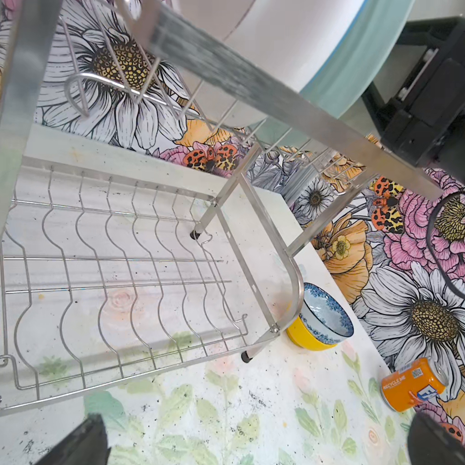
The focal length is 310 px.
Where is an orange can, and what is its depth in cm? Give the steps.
Position in the image: (414, 385)
Edges: (385, 399), (434, 373)
Span in pixels = √((434 - 385)² + (399 - 373)²) = 55 px
Real span ≈ 10.9 cm
Distance from the camera = focal length · real span / span in pixels = 310 · 10.9 / 55 = 61.4 cm
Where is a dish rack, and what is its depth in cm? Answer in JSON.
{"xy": [117, 290], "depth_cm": 40.2}
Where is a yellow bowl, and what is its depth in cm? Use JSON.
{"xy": [299, 334], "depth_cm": 52.5}
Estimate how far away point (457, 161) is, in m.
0.178
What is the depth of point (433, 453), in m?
0.084
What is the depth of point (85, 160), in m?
0.516
